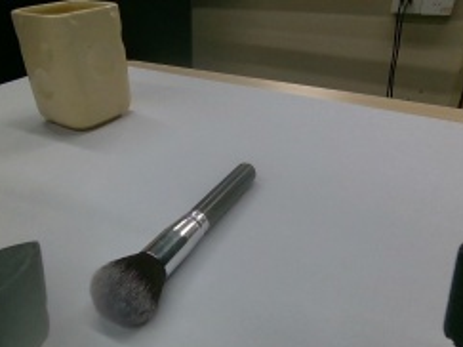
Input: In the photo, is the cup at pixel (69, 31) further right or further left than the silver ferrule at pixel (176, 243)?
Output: Left
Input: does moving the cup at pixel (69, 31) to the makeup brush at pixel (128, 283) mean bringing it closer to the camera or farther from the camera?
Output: Closer
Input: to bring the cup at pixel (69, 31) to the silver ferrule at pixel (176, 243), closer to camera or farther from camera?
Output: Closer
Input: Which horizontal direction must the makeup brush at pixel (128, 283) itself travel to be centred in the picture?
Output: Right
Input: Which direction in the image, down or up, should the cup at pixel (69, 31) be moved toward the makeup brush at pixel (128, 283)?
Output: Down
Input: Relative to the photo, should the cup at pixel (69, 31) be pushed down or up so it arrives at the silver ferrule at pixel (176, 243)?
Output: Down
